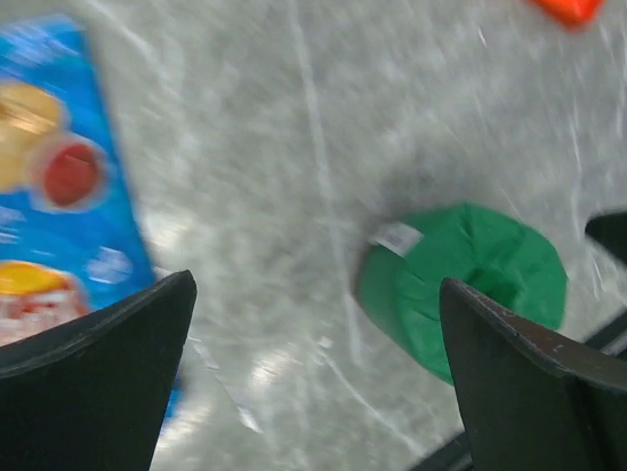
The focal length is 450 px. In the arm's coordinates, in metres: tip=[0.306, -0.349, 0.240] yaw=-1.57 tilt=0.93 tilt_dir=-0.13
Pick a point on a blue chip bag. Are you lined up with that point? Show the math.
Blue chip bag: pixel (57, 253)
Where the gripper would land if lowered vertically: (280, 265)
Gap right in the picture ≈ -0.158 m
Gap up in the picture ≈ 0.008 m
Picture right, in the arm's axes = (cos(yaw), sin(yaw)) = (cos(-1.57), sin(-1.57)) = (0.001, -1.000)
Picture up, in the arm's axes = (-sin(yaw), cos(yaw)) = (1.000, 0.001)
Move = gap right * picture right + gap up * picture up = -0.158 * (0.001, -1.000) + 0.008 * (1.000, 0.001) = (0.008, 0.158) m
Goal = tip + move = (0.306, -0.349) + (0.008, 0.158) = (0.314, -0.191) m
Length of the move = sqrt(0.008^2 + 0.158^2) = 0.158 m
Lined up (within 0.02 m)? 0.158 >= 0.02, so no
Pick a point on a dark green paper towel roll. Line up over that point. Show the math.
Dark green paper towel roll: pixel (466, 241)
Where the gripper would land if lowered vertically: (280, 265)
Gap right in the picture ≈ 0.103 m
Gap up in the picture ≈ 0.017 m
Picture right, in the arm's axes = (cos(yaw), sin(yaw)) = (cos(-1.57), sin(-1.57)) = (0.001, -1.000)
Picture up, in the arm's axes = (-sin(yaw), cos(yaw)) = (1.000, 0.001)
Move = gap right * picture right + gap up * picture up = 0.103 * (0.001, -1.000) + 0.017 * (1.000, 0.001) = (0.017, -0.103) m
Goal = tip + move = (0.306, -0.349) + (0.017, -0.103) = (0.323, -0.452) m
Length of the move = sqrt(0.017^2 + (-0.103)^2) = 0.104 m
Lined up before the move (within 0.02 m)? 0.104 >= 0.02, so no
